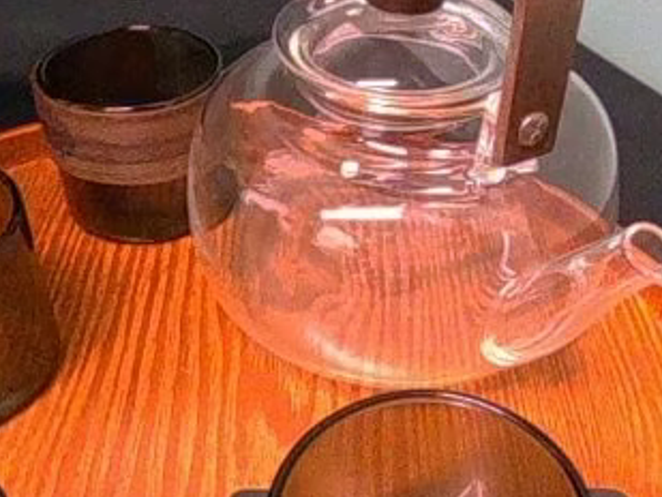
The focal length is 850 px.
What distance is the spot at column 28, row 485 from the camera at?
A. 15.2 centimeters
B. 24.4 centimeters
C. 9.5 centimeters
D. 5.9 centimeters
B. 24.4 centimeters
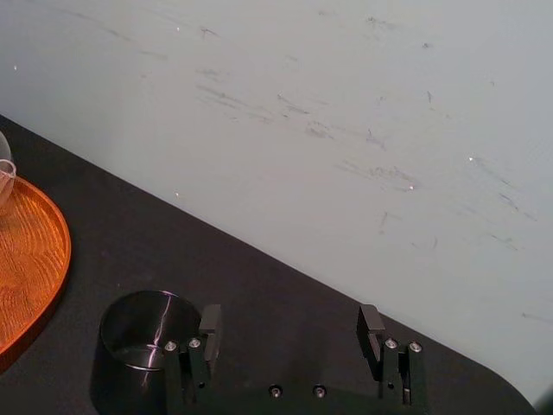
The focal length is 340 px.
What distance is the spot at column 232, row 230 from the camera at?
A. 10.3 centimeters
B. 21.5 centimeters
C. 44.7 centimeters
C. 44.7 centimeters
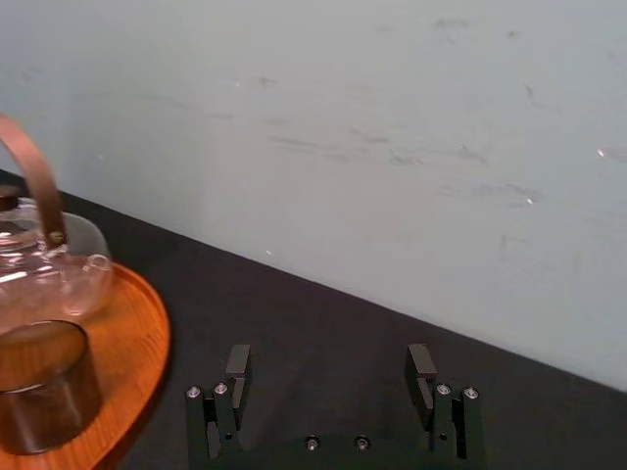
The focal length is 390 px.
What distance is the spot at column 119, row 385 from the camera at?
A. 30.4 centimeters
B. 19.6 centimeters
A. 30.4 centimeters
